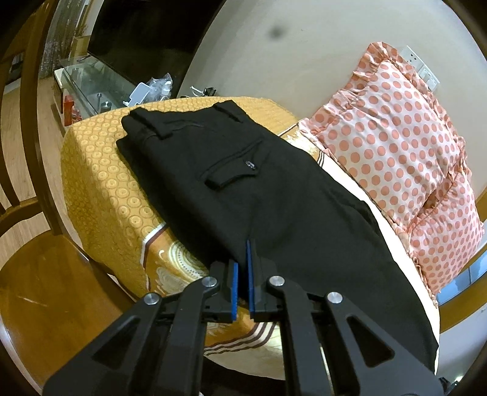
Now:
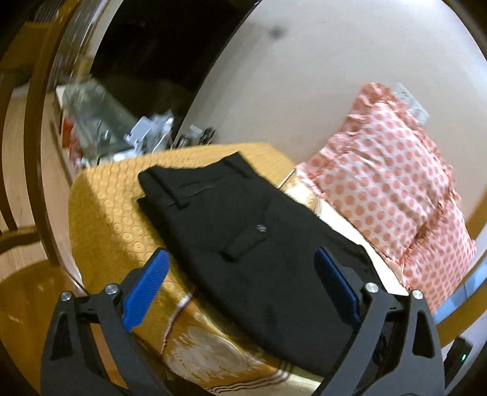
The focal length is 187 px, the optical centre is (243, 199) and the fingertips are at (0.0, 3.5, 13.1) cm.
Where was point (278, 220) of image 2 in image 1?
[270, 160]
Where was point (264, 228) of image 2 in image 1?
[253, 165]
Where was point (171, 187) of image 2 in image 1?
[153, 122]
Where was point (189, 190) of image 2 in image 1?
[173, 125]
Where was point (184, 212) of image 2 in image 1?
[166, 143]
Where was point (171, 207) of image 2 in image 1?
[151, 138]
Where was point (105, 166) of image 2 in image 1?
[91, 119]
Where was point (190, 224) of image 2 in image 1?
[171, 154]
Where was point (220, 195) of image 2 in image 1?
[208, 132]
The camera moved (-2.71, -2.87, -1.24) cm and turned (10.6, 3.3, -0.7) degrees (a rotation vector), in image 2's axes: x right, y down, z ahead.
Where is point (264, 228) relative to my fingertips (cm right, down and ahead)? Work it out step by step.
Match in image 1: (253, 165)
Lens distortion: small
Without the rotation = (253, 165) rotated by (-10.6, -3.3, 0.7) degrees = (242, 200)
Shift in y = 200 - 228 = -28 px
Pixels from centre = 200 - 199 = 1 px
Depth = (focal length * move down - pixels from centre * move ahead) / shift = (187 * (-2.87) - 1 * (-1.24)) / (-28) = (-536.69 - (-1.24)) / (-28) = -535.45 / (-28) = 19.1 cm
Right of the camera = (x - centre x) * depth / focal length = (264 - 243) * 19.1 / 187 = 2.1 cm
Down from the camera = (y - centre y) * depth / focal length = (228 - 199) * 19.1 / 187 = 3.0 cm
Offset = (right, down, depth) - fingertips = (2.1, 3.0, 19.1) - (0.0, 3.5, 13.1) = (2.1, -0.5, 6.0) cm
Is that point where the fingertips would close? no
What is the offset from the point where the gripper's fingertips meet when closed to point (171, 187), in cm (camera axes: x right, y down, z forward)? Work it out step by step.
Match in image 1: (153, 122)
Lens distortion: too large to triangulate
Depth ~ 14.6 cm
Right of the camera ~ -5.9 cm
Down from the camera ~ -1.0 cm
Offset = (right, down, depth) - fingertips = (-5.9, -1.0, 14.6) - (0.0, 3.5, 13.1) = (-5.9, -4.5, 1.5) cm
Is that point where the fingertips would close? no
